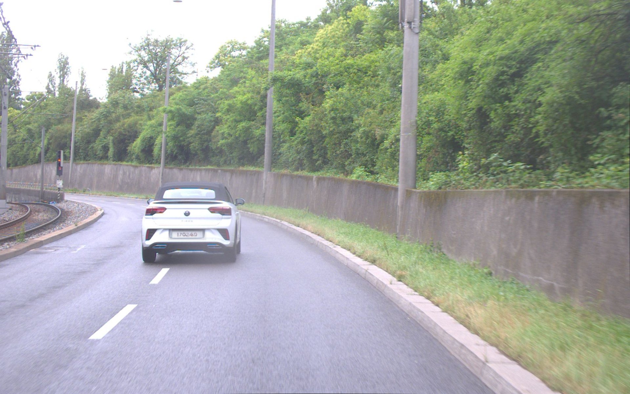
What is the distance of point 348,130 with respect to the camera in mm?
42133

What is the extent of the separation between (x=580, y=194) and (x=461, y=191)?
6.99 meters

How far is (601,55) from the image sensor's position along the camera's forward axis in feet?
50.7

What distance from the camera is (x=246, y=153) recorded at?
74888mm

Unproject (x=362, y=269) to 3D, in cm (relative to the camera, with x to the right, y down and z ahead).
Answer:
(85, 132, 1948)

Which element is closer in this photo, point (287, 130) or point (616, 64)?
point (616, 64)

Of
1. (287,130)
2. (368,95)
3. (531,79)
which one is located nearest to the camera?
(531,79)

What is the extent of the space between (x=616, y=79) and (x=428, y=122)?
9.13m

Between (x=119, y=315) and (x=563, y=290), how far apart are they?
4.94m

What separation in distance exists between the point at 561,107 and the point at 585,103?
0.33 metres

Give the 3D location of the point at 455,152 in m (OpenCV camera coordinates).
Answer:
(3.18, -0.89, 25.01)

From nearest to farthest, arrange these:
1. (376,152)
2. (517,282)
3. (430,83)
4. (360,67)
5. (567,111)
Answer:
(517,282), (567,111), (430,83), (376,152), (360,67)

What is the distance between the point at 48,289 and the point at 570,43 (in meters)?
8.55

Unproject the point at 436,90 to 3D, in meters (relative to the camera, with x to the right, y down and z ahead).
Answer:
(3.08, -2.52, 27.91)

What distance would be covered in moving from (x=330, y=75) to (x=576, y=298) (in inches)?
1741

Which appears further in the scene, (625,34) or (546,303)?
(625,34)

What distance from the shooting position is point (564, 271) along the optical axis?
1228 centimetres

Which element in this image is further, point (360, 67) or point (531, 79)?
point (360, 67)

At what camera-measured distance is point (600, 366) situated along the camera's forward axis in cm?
737

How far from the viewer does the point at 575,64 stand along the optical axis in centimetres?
1542

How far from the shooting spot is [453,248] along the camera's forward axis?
18.7 m

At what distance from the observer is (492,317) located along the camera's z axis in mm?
10300

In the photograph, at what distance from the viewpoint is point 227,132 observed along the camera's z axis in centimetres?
7821
